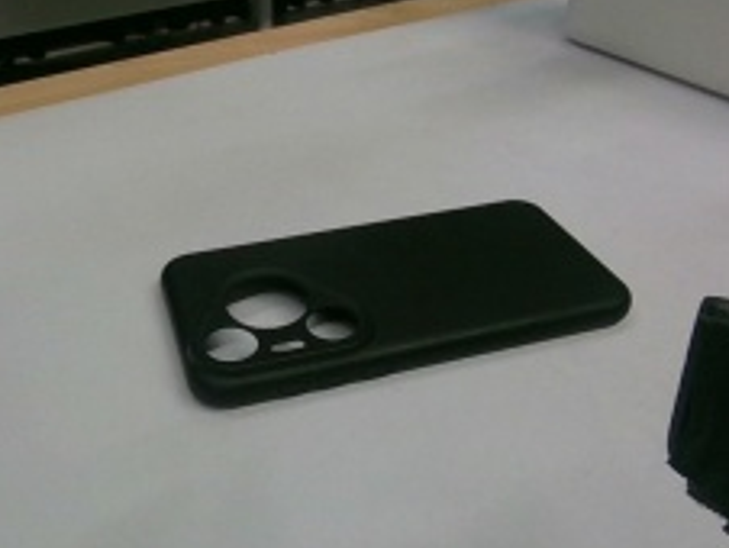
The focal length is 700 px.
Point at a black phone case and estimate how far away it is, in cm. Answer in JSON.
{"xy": [443, 285], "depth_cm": 25.8}
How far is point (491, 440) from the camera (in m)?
0.214
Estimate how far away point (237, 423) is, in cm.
22.1
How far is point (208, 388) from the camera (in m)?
0.223
